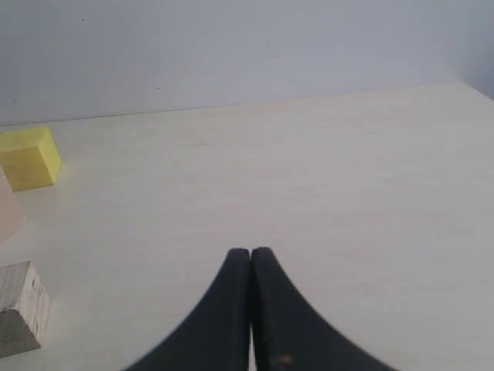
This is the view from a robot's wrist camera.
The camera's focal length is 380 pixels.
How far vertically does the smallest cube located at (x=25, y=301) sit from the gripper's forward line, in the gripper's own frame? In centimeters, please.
down 12 centimetres
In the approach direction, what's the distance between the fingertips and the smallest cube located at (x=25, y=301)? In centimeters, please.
approx. 14 centimetres
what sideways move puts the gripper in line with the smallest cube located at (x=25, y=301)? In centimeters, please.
left 17 centimetres
